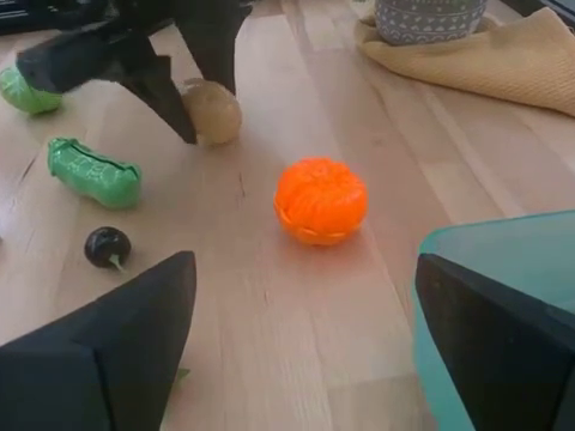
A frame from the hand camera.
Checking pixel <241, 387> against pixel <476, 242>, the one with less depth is pixel <476, 242>.
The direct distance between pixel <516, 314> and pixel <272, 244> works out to 6.6 inches.
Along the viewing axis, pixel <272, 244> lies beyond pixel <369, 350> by 1.8 inches.
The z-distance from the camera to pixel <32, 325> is 8.1 inches.
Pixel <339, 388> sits 7.0 inches from the camera.
